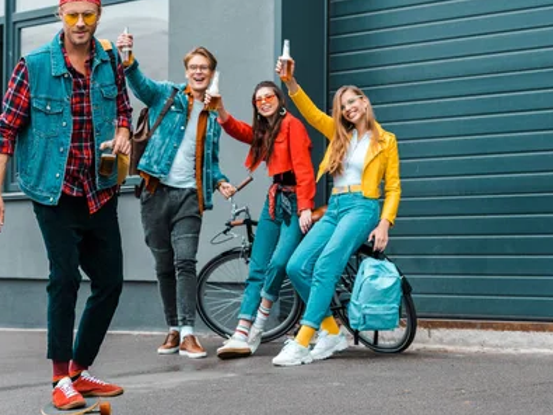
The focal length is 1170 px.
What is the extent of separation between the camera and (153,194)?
8.38 meters

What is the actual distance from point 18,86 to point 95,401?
1632 mm

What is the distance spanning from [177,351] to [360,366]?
5.57ft

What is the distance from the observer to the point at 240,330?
8.33 meters

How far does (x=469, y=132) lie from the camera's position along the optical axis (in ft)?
29.8

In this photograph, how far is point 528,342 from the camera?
850cm

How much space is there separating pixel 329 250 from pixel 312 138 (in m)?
2.05

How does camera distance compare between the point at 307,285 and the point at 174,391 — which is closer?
the point at 174,391

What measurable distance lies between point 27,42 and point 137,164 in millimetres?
4444

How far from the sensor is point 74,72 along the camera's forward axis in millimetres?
5686

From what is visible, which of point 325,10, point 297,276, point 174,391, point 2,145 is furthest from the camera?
point 325,10

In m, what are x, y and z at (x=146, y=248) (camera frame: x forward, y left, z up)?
(10.52, 1.17, -0.37)

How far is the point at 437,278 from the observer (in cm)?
920

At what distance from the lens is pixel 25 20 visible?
12146mm

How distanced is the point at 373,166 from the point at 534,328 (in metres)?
1.75

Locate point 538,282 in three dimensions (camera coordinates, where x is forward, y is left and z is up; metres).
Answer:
(8.71, -1.92, -0.55)

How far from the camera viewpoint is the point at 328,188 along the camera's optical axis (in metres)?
9.78

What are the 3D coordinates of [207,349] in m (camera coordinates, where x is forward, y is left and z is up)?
(8.86, 0.52, -1.08)

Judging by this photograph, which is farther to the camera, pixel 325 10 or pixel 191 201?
pixel 325 10

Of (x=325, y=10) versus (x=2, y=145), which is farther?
(x=325, y=10)

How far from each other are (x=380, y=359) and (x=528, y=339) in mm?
1243

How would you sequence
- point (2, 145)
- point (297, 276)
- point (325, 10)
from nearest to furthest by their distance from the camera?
point (2, 145) → point (297, 276) → point (325, 10)

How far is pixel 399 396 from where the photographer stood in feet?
20.9
